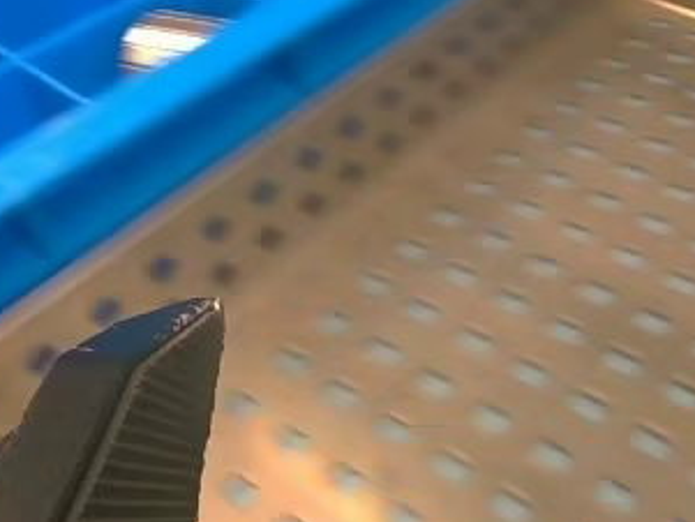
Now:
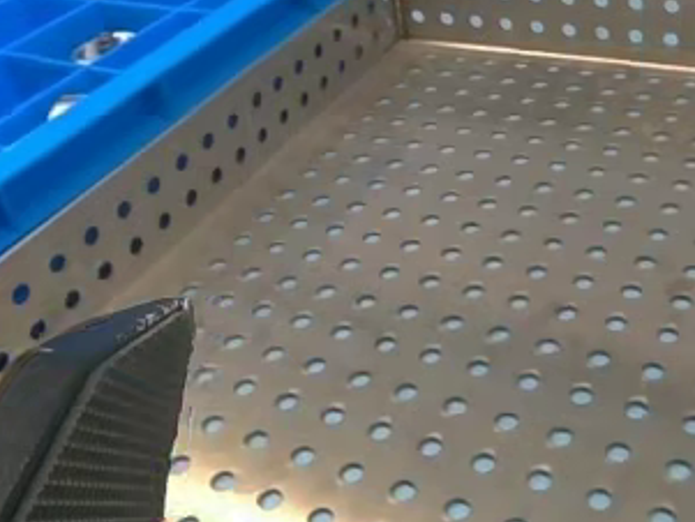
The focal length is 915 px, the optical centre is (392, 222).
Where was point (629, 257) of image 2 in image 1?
out of view
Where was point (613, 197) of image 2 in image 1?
out of view
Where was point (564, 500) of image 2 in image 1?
out of view
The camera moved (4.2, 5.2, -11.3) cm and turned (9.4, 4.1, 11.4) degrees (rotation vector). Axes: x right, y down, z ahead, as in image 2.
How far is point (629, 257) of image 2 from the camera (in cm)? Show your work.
Same point in image 1: out of view, so can't triangulate
Estimated depth ≈ 30.5 cm
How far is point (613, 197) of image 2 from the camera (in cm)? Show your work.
Same point in image 1: out of view, so can't triangulate
Estimated depth ≈ 33.5 cm
